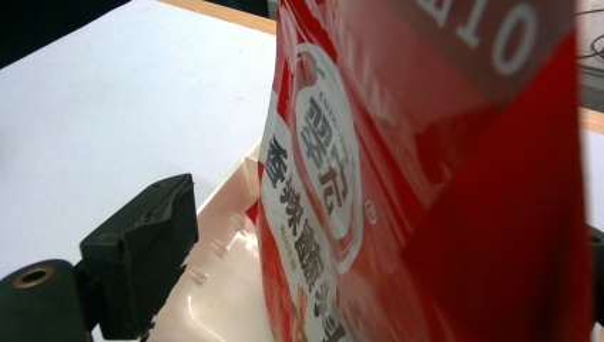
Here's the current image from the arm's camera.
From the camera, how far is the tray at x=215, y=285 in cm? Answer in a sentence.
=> The tray at x=215, y=285 sits 23.3cm from the camera.
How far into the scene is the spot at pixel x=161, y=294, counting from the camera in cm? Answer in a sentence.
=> Along the camera's viewing axis, the spot at pixel x=161, y=294 is 7.5cm out.
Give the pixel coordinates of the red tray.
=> There isn't a red tray in this view.
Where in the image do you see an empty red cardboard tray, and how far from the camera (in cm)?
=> I can't find the empty red cardboard tray in this picture.
